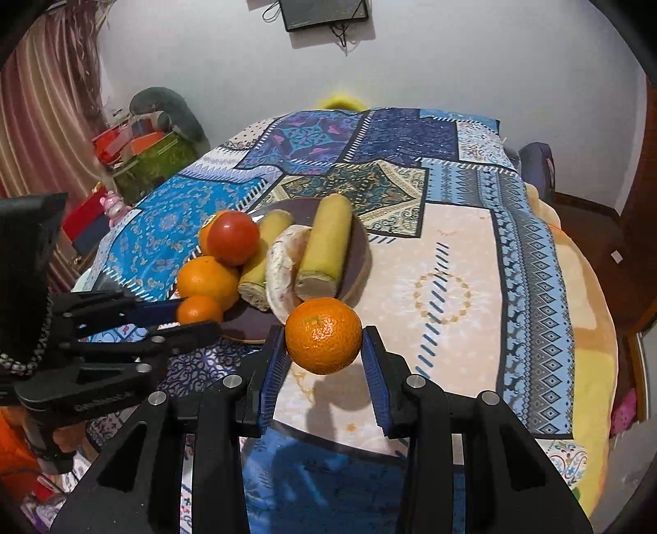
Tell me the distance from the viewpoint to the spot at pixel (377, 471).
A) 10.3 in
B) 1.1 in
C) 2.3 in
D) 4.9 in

D

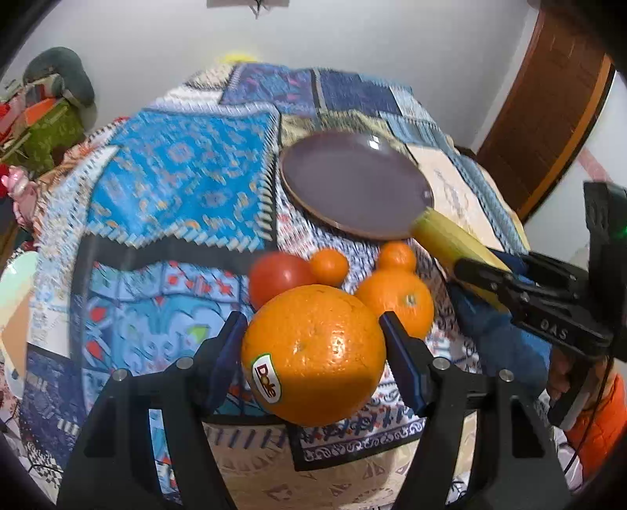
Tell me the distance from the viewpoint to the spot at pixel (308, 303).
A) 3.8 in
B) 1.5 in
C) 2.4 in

A

